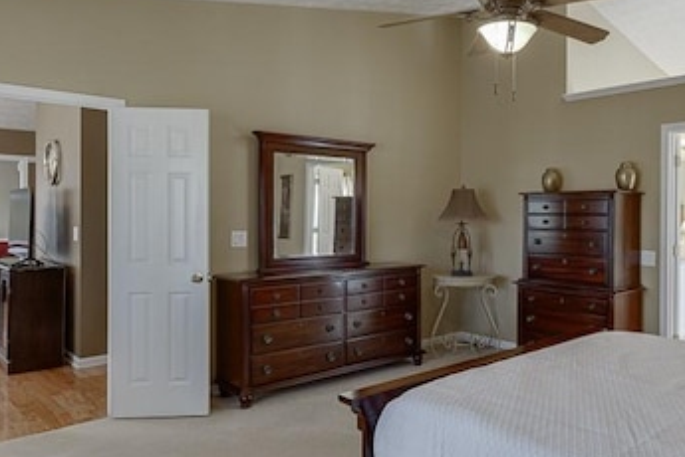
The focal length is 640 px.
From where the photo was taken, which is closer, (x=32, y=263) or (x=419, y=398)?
(x=419, y=398)

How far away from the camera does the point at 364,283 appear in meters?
5.08

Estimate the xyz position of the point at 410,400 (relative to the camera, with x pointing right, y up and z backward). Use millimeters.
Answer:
(224, -552, -2053)

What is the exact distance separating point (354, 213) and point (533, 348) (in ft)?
9.44

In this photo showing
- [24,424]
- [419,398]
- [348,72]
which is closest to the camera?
[419,398]

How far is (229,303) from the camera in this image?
469 centimetres

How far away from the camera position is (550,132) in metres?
5.42

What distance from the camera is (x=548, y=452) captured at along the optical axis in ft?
5.34

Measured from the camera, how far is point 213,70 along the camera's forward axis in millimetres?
4853

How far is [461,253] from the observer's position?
598 centimetres

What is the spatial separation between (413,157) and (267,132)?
5.02ft

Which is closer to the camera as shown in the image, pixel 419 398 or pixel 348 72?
pixel 419 398

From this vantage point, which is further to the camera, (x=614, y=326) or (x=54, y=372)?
(x=54, y=372)

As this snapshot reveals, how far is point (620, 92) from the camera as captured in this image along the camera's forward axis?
4879 millimetres

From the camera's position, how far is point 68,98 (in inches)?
171

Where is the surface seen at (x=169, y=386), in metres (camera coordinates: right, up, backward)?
(-1.08, -1.02, -4.43)

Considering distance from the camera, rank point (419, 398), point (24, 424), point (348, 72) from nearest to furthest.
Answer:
point (419, 398)
point (24, 424)
point (348, 72)

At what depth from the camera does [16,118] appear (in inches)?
379

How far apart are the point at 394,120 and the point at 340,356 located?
217 cm

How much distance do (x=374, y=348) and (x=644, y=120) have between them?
2.82 meters

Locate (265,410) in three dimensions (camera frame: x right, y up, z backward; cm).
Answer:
(-48, -120, -441)

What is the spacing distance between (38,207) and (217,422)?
4082 mm

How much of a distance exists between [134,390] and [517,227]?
11.1 ft
